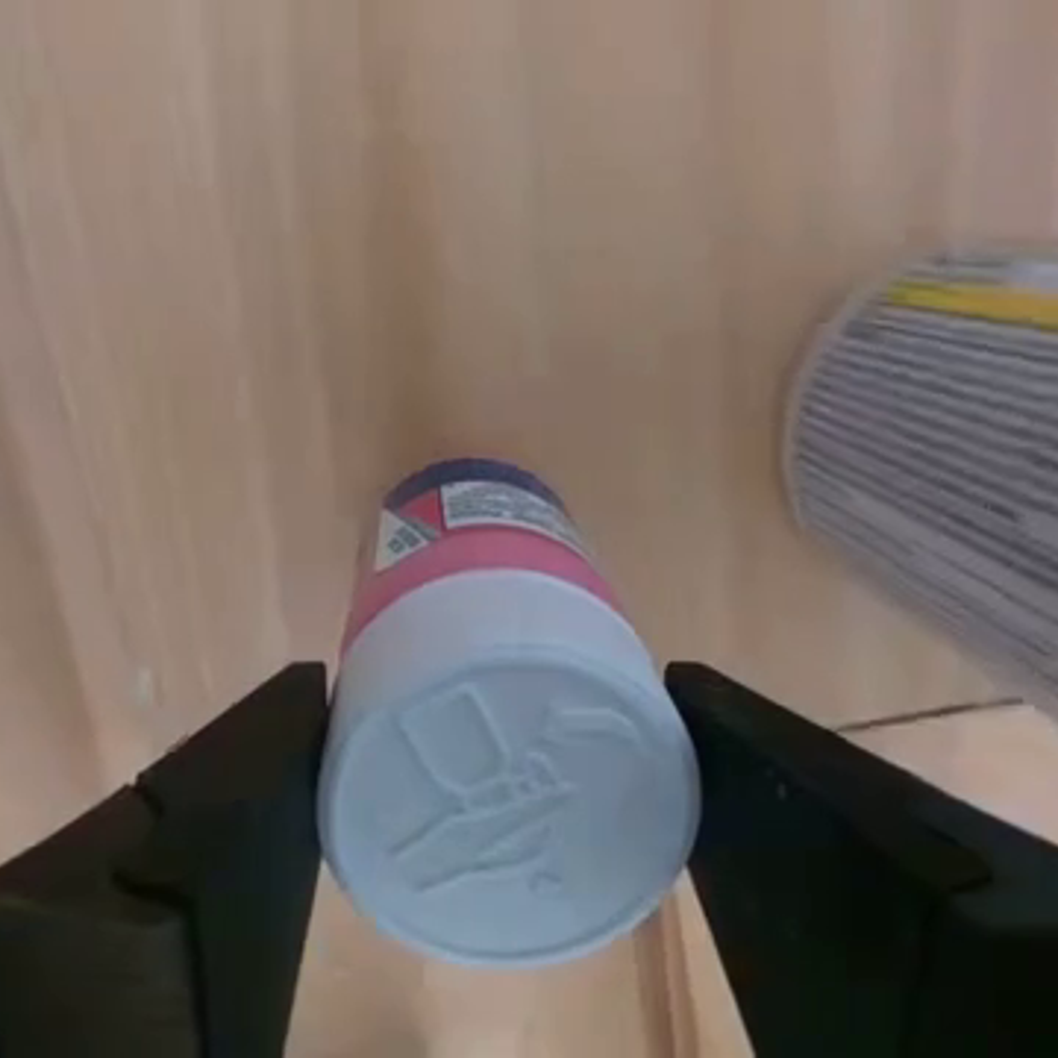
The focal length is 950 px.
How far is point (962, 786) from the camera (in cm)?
26.3
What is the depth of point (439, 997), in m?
0.271
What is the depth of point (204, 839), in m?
0.065
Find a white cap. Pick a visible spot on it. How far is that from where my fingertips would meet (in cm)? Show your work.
Where the fingertips would meet: at (511, 700), depth ≈ 10.9 cm
White cap: at (512, 762), depth ≈ 9.0 cm
Ahead = object depth − fingertip depth = 9.0 − 10.9 = -1.9 cm
Right of the fingertips ≈ -0.2 cm
Down from the fingertips ≈ 0.3 cm
Straight-line distance = √(ahead² + right² + down²) = √((-1.9)² + (-0.2)² + 0.3²) = 1.9 cm
